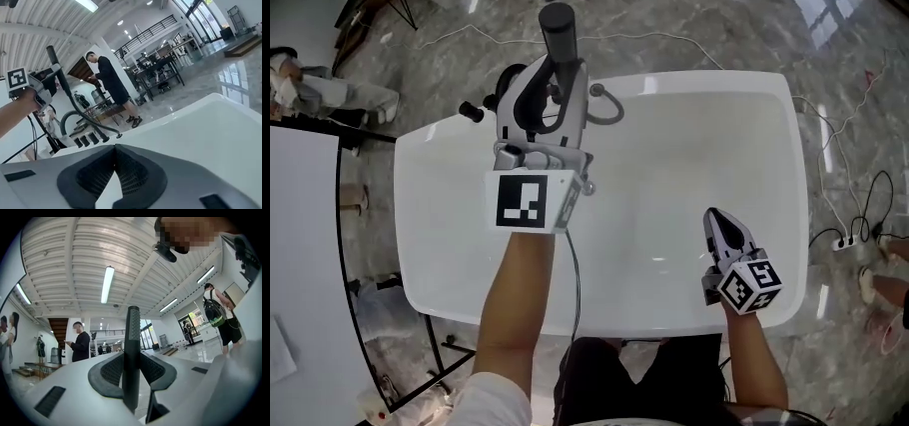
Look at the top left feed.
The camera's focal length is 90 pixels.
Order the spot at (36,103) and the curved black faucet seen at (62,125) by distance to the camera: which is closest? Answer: The spot at (36,103) is the nearer one.
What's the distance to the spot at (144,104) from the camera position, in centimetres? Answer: It's 270.9 centimetres away.
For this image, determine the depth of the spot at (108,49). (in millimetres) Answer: About 2604 millimetres.
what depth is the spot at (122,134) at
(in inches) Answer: 21.8 inches.
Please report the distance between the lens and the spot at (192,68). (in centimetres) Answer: Roughly 243.5 centimetres.
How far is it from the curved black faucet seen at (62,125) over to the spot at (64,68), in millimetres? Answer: Straight line: 4030 millimetres.
